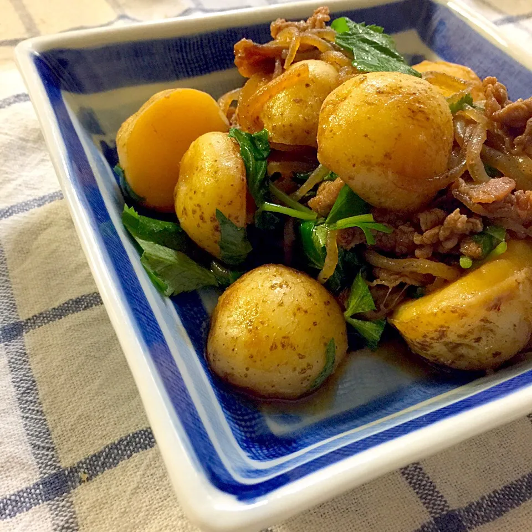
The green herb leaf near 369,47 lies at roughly 0.284m from the camera.
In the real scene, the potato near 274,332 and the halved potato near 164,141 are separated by 0.081m, point to point.
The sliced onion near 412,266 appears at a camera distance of 0.240m.
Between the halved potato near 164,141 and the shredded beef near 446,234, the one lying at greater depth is the halved potato.
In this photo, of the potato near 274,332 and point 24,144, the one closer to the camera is the potato near 274,332.
